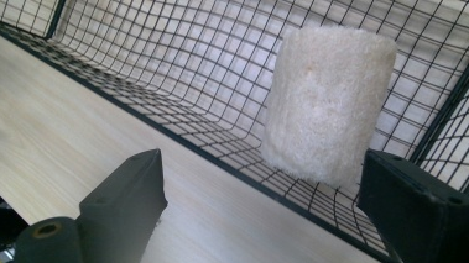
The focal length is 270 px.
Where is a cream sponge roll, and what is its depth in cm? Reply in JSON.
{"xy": [327, 103], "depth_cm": 13.5}
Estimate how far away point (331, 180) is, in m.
0.138
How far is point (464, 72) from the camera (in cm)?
16.3
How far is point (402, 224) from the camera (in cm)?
7.5
